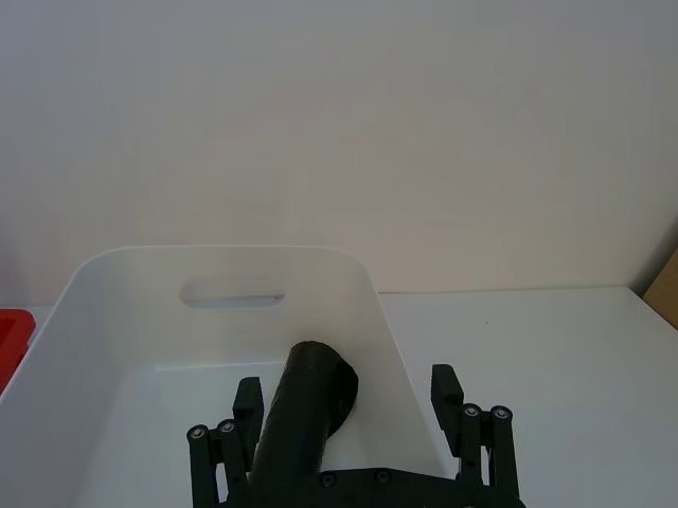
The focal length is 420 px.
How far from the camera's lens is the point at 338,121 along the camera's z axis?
13.58 inches

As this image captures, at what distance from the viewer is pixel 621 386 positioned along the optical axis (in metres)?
0.390

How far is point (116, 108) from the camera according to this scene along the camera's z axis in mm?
309

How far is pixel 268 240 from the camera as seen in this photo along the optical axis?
40.5 centimetres

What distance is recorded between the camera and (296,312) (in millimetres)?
351

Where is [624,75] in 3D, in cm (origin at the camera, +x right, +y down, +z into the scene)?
(24.9, -15.6, 35.9)

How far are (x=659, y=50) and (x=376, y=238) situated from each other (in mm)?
290

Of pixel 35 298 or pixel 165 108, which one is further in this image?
pixel 35 298

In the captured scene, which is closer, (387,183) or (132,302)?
(132,302)

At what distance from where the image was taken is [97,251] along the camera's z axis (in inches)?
14.90

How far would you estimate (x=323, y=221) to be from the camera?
1.320ft

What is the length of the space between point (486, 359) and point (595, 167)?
220mm

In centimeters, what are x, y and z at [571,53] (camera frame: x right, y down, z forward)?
(19.3, -16.6, 34.0)

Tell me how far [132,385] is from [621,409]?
0.418m

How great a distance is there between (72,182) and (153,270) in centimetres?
11.0

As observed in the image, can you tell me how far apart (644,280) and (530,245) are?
19.8 centimetres

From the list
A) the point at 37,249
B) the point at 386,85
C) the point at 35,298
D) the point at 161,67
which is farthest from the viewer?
the point at 35,298

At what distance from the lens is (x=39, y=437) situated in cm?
21.7

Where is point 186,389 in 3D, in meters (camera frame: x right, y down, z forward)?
(-0.121, 0.110, 0.335)

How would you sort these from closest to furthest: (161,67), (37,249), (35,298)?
(161,67) < (37,249) < (35,298)

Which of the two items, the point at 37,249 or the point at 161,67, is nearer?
the point at 161,67

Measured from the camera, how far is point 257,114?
0.330 m

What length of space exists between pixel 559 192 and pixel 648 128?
0.311ft
